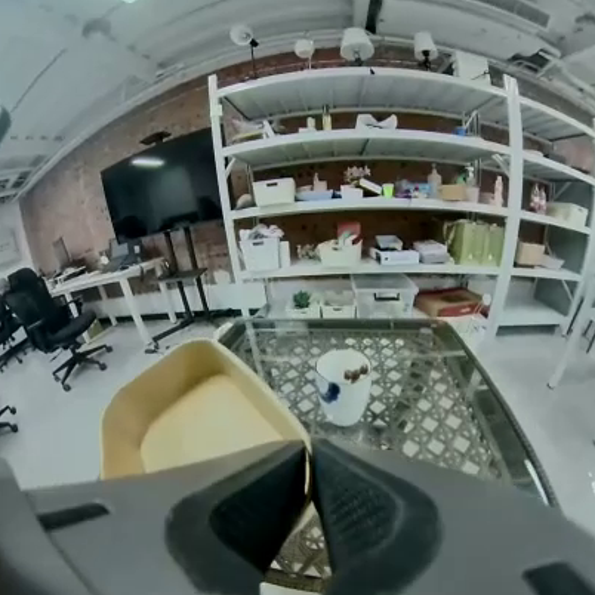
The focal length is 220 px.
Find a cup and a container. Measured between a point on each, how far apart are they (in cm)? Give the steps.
Cup: pixel (341, 388), depth: about 26.6 cm
Container: pixel (384, 296), depth: about 138.7 cm
Gap across the image: about 52.9 cm
Depth gap = 138.7 - 26.6 = 112.1 cm
Total distance = sqrt(gap across the image^2 + depth gap^2) = sqrt(52.9^2 + 112.1^2) = 124.0 cm
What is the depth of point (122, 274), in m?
1.637
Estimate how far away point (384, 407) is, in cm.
35.3
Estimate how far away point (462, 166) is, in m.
1.474
